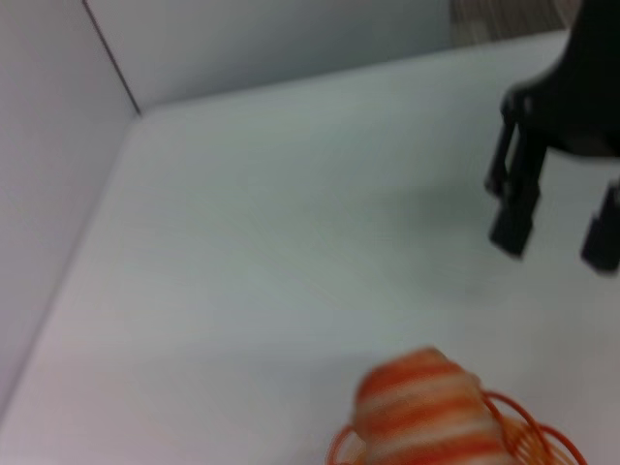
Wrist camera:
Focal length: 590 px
> If I drew a straight line from point x=221, y=185 to point x=430, y=100, how long would it be? [centimeters] A rough figure will do. Reply in plain English.
Straight-line distance, point x=221, y=185 to point x=430, y=100: 22 centimeters.
> Compute the depth of point x=221, y=185 in camera coordinates. [centimeters] A rough figure will do. Reply in plain English.
The camera is separated from point x=221, y=185 by 56 centimeters.
> What distance is point x=404, y=208 from the camera at? [centimeters] A rough figure will do. Reply in plain English.
The distance from the camera to point x=404, y=208 is 47 centimeters.
> Please compute the straight-line distance between point x=297, y=406 and point x=404, y=208. [centimeters] A rough figure will do. Reply in plain English.
As the crow flies, point x=297, y=406 to point x=404, y=208 is 18 centimeters.
> Compute the depth of point x=114, y=170 in camera coordinates. [centimeters] A rough figure will do. Reply in plain English.
Point x=114, y=170 appears at a camera distance of 60 centimeters.
